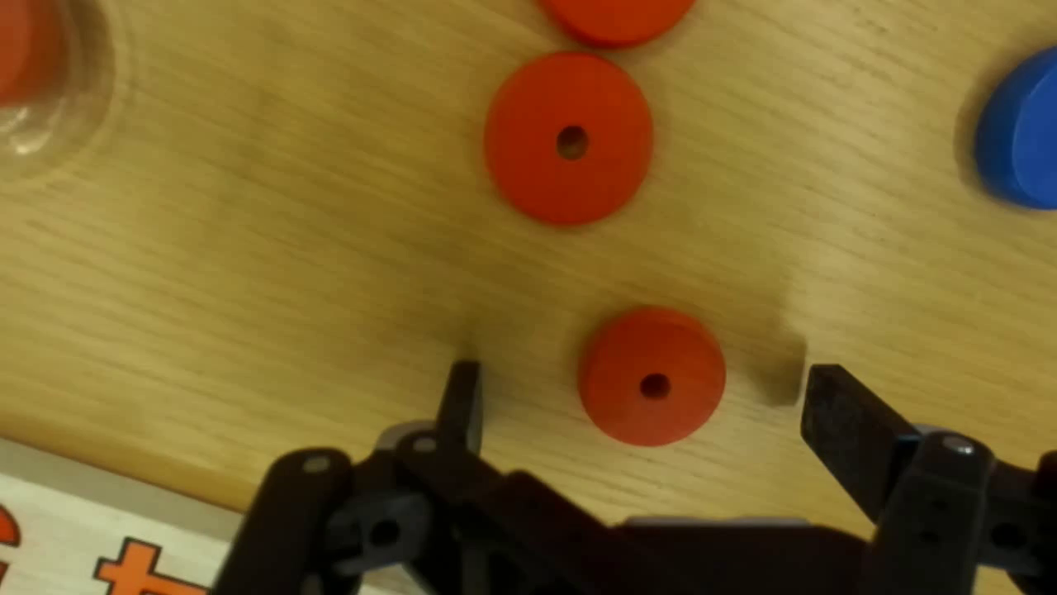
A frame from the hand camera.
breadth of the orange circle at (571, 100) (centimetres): 4
